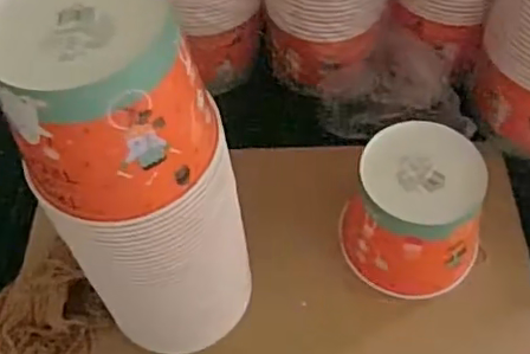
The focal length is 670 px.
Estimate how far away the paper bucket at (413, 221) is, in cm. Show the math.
Opposite edges: (413, 121), (413, 299)
Physical size ≈ 19.4 cm
Size in the image = 299 - 121 = 178 px
Depth = focal length · physical size / size in the image = 670 · 19.4 / 178 = 73.0 cm
